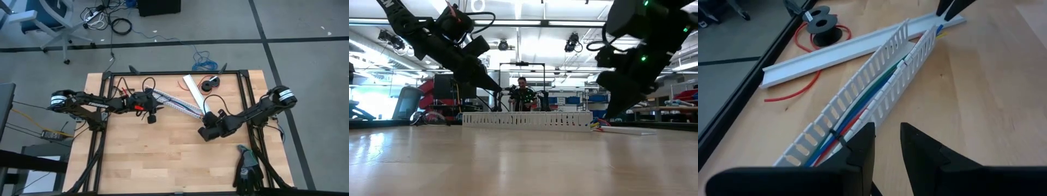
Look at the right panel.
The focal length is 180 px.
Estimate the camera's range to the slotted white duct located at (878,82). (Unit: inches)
10.0

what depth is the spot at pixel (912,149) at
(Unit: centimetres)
8.4

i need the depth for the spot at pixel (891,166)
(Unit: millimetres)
193

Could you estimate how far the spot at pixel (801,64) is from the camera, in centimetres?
33.9

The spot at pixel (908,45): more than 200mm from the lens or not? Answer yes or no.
Yes

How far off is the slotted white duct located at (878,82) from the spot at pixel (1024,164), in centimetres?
18.5

